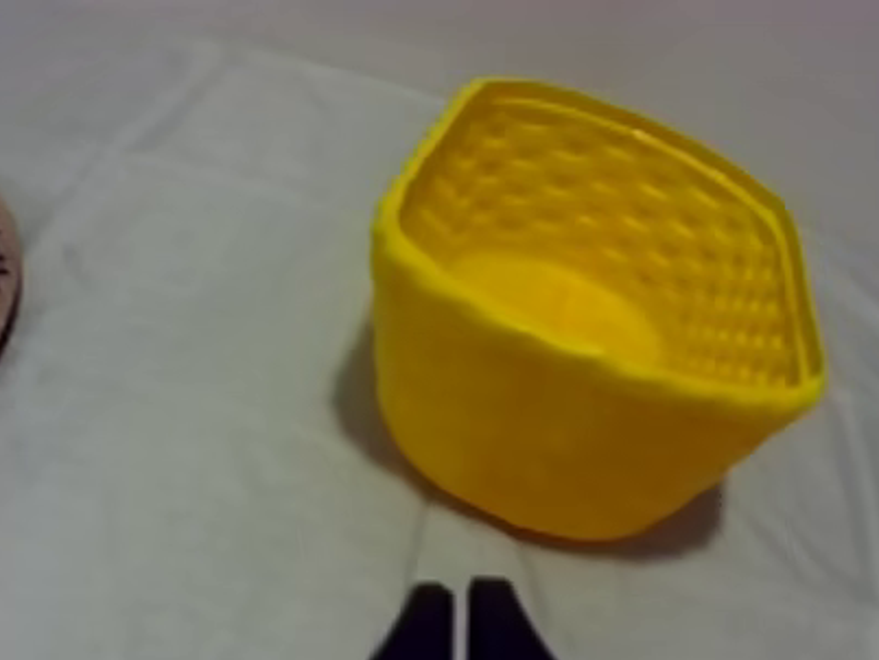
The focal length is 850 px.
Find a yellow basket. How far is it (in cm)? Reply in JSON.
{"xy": [595, 394], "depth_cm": 27.2}
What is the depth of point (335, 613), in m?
0.295
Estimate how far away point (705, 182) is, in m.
0.430
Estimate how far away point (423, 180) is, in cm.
33.0
